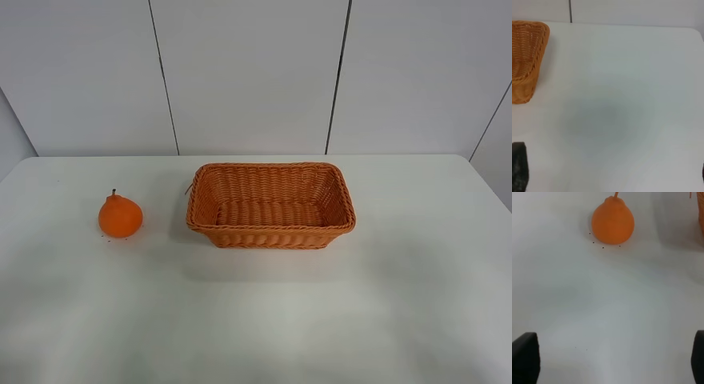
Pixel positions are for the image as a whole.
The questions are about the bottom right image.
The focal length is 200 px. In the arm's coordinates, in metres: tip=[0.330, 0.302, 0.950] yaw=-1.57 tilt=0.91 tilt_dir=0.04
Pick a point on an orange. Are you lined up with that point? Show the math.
Orange: at (612, 223)
Spot straight below the gripper: (615, 379)
Offset right in the picture ~ 0.001 m
Offset up in the picture ~ 0.290 m
Picture right, in the arm's axes = (cos(yaw), sin(yaw)) = (cos(-1.57), sin(-1.57)) = (0.001, -1.000)
Picture up, in the arm's axes = (-sin(yaw), cos(yaw)) = (1.000, 0.001)
Move = offset right * picture right + offset up * picture up = 0.001 * (0.001, -1.000) + 0.290 * (1.000, 0.001) = (0.290, -0.001) m
New position = tip + move = (0.330, 0.302) + (0.290, -0.001) = (0.620, 0.301) m
Length of the move = sqrt(0.290**2 + (-0.001)**2) = 0.290 m
Lined up (within 0.02 m)? 0.290 >= 0.02, so no
